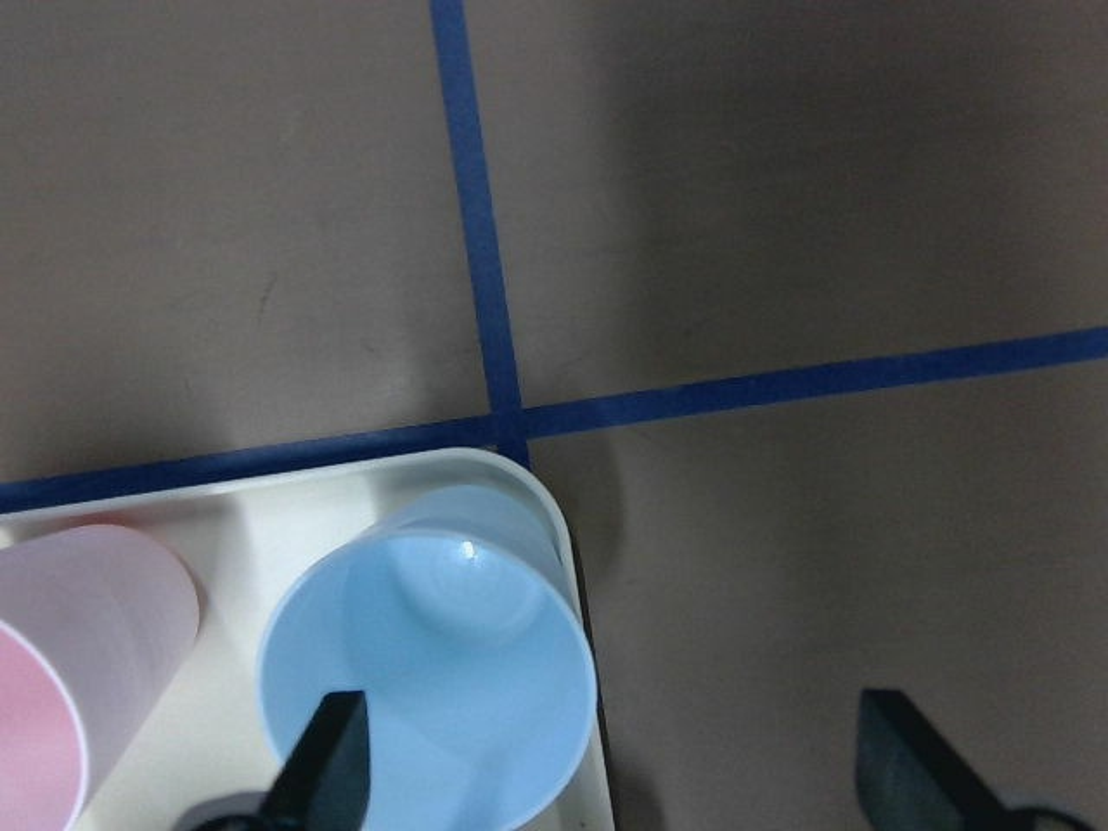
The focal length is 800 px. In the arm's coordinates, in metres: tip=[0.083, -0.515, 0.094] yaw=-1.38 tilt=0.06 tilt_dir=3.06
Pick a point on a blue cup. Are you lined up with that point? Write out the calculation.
Blue cup: at (440, 613)
Spot straight below the gripper: (601, 549)
Offset right in the image ≈ -0.052 m
Offset up in the image ≈ -0.020 m
Image right, in the arm's axes = (cos(yaw), sin(yaw)) = (cos(-1.38), sin(-1.38)) = (0.190, -0.982)
Image up, in the arm's axes = (-sin(yaw), cos(yaw)) = (0.982, 0.190)
Move = offset right · image right + offset up · image up = -0.052 · (0.190, -0.982) + (-0.020) · (0.982, 0.190) = (-0.030, 0.047) m
New position = tip + move = (0.083, -0.515) + (-0.030, 0.047) = (0.053, -0.468) m
Distance to move = √((-0.030)² + 0.047²) = 0.056 m
Lined up (within 0.02 m)? 0.056 ≥ 0.02, so no
